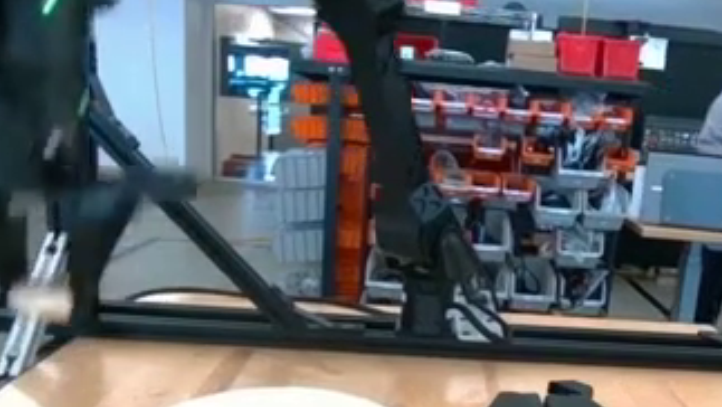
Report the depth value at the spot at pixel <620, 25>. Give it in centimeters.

462.4 cm

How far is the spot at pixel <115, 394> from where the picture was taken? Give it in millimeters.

630 mm

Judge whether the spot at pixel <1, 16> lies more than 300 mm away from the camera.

yes

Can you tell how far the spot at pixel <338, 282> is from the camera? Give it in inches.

103.7 in

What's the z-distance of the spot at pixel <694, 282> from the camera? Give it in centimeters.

222.3 cm

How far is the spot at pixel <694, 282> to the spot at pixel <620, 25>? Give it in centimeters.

284.2 cm

